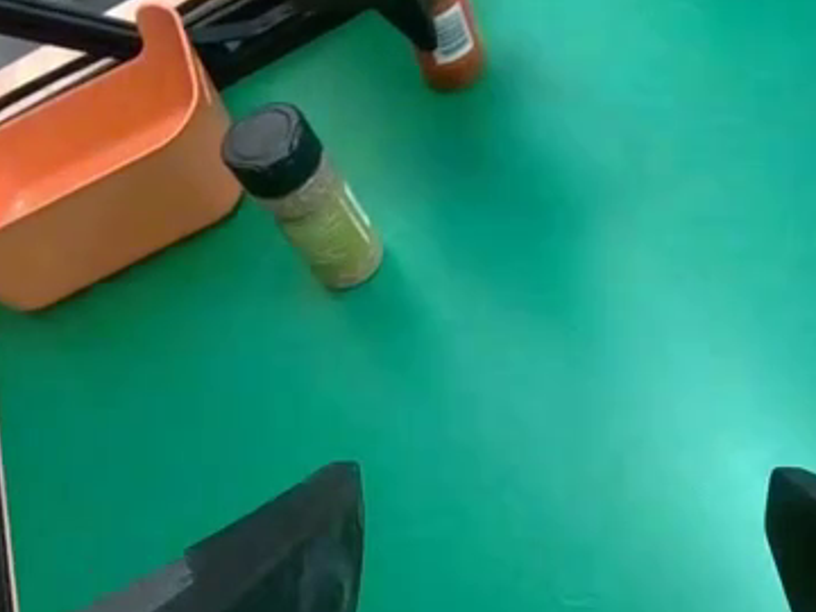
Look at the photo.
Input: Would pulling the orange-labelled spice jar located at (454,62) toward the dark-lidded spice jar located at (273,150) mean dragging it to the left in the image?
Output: yes
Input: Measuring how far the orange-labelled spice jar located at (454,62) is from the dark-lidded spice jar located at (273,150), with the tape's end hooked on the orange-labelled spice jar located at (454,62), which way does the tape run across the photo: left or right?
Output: left
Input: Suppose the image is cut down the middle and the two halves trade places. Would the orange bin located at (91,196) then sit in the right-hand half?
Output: yes
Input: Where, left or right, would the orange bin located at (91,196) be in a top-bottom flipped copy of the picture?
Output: left
